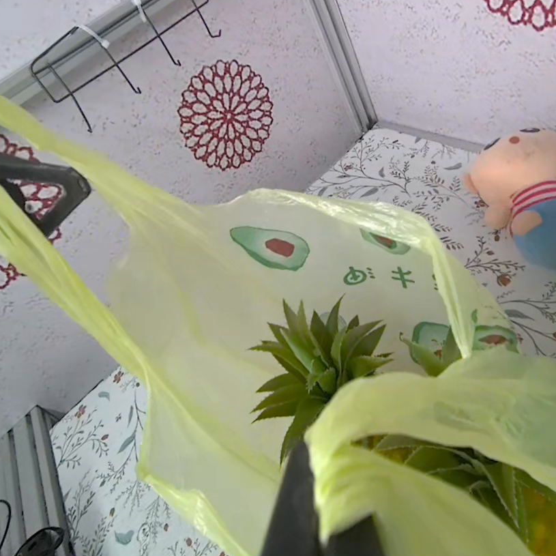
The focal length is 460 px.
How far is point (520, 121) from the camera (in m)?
0.658
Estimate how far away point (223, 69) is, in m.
0.741
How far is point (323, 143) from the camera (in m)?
0.902
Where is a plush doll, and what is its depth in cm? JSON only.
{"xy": [520, 171], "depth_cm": 51.8}
